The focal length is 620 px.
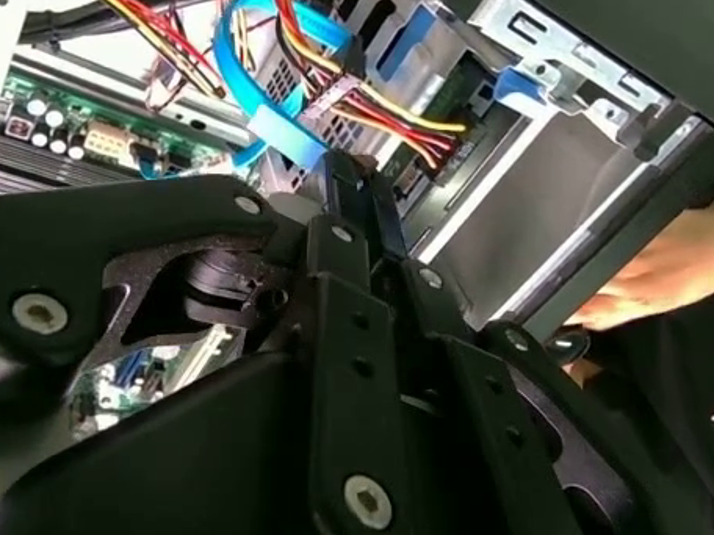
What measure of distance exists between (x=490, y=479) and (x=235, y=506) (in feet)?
0.11

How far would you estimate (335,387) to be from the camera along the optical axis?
0.259 feet

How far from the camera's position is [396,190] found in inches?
8.54

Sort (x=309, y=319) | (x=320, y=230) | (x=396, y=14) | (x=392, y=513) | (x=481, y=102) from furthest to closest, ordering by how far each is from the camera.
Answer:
1. (x=396, y=14)
2. (x=481, y=102)
3. (x=320, y=230)
4. (x=309, y=319)
5. (x=392, y=513)

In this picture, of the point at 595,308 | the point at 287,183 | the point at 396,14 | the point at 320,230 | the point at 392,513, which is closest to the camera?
the point at 392,513

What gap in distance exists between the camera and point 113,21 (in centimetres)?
24.1

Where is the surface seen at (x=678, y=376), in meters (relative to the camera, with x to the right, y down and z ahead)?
(0.346, 0.117, 0.701)

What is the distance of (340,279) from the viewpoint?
0.10 metres

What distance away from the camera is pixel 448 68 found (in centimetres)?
19.6

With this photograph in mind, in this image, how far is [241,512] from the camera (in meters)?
0.07

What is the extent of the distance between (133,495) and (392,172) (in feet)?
0.57

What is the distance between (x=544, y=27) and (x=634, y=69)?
1.54 inches

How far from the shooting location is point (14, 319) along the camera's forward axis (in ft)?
0.22

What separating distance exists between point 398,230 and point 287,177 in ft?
0.43

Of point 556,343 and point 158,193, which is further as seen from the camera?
point 556,343

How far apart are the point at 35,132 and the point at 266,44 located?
0.410ft

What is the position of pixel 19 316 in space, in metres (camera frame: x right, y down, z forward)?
(-0.038, 0.006, 0.066)

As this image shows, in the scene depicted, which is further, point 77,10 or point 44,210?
point 77,10

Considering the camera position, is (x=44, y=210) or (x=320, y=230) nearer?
(x=44, y=210)

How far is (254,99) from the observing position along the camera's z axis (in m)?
0.15

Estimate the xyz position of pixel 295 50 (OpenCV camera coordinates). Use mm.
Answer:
(-18, -61, 171)

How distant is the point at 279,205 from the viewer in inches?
5.02

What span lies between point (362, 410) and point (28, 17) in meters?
0.23
